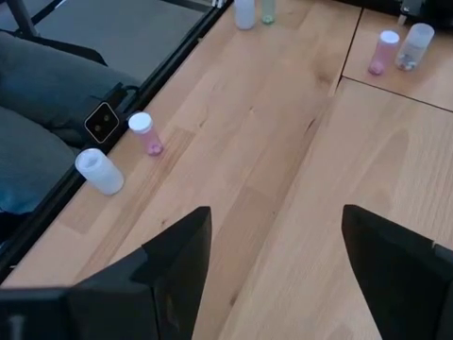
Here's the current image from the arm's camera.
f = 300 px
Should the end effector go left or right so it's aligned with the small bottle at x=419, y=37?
right
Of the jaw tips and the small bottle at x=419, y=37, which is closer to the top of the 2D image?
The small bottle at x=419, y=37.
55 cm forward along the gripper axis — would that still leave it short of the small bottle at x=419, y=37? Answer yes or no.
No.
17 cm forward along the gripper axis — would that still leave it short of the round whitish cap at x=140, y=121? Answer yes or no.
Yes.
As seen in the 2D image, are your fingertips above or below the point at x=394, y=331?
Above.
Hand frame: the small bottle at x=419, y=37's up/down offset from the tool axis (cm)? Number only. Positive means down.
-7.9
